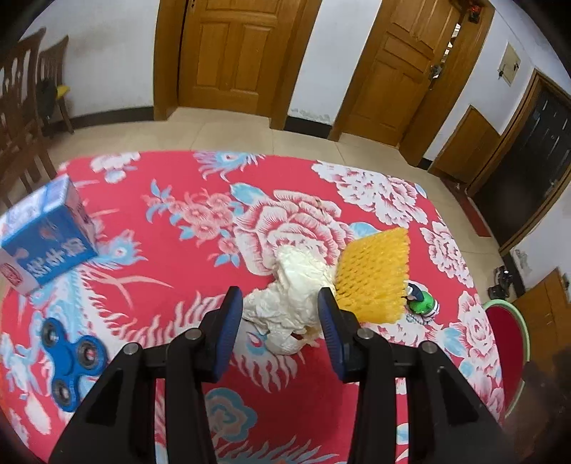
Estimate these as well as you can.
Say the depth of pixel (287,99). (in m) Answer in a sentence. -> From the lens, pixel (287,99) is about 1.288 meters away.
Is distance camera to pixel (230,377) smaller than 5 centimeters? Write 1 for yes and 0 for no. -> 0
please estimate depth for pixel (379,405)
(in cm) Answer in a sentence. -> The estimated depth of pixel (379,405) from the camera is 4.4 centimeters.
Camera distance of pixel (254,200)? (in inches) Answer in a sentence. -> In camera coordinates, pixel (254,200) has a depth of 8.3 inches.
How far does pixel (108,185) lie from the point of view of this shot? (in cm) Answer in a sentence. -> The distance from the camera to pixel (108,185) is 18.0 centimeters.
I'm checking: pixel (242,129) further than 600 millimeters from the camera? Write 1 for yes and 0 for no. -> 1
